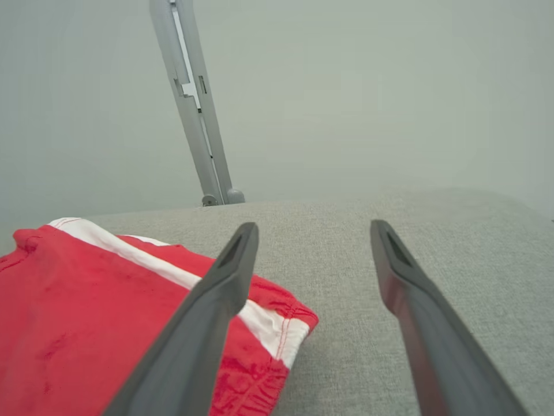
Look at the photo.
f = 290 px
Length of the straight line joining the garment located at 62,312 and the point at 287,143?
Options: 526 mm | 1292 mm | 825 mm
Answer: 526 mm
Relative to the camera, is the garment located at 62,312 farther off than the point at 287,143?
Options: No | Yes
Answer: No
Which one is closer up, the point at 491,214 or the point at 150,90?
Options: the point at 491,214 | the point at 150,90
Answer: the point at 491,214
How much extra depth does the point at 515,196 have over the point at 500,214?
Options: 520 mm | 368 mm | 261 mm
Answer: 368 mm
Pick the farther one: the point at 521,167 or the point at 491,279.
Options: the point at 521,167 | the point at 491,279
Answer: the point at 521,167
